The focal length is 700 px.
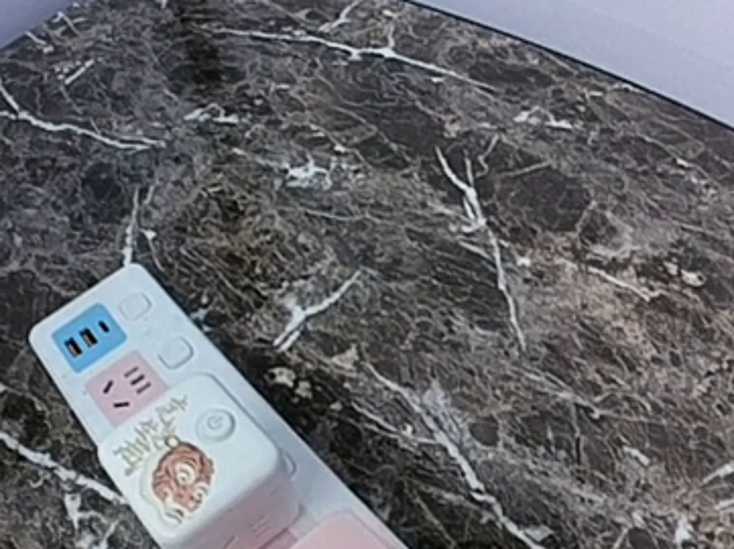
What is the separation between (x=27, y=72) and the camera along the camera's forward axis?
22.96 inches

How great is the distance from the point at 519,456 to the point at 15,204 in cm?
38.7

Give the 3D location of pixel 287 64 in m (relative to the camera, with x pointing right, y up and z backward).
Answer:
(-0.064, 0.176, -0.562)

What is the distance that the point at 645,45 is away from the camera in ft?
1.73

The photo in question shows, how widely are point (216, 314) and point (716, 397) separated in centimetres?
29.0

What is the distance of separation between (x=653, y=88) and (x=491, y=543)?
0.41 m

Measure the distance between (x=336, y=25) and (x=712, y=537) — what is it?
500mm

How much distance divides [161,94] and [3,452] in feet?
1.06

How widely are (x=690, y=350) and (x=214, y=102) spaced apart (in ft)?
1.27

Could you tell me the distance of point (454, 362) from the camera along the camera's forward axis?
37.3 cm

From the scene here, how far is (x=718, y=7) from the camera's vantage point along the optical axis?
1.519 ft

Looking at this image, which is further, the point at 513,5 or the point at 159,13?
the point at 159,13

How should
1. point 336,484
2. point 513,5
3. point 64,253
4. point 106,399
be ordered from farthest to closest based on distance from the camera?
point 513,5 → point 64,253 → point 106,399 → point 336,484

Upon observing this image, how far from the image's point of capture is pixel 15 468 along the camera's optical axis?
332 mm

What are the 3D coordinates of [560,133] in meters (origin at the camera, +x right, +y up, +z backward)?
(0.143, 0.103, -0.494)

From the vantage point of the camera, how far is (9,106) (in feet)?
1.80

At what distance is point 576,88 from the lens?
53.1 centimetres

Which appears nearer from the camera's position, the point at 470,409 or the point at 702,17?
the point at 470,409

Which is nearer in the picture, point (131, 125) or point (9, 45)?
point (131, 125)

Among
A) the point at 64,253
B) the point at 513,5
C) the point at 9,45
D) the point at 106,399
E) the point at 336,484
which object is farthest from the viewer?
the point at 9,45

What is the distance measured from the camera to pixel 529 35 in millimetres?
590

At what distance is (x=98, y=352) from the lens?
0.34 m

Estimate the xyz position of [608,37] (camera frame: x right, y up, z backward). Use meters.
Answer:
(0.207, 0.197, -0.543)
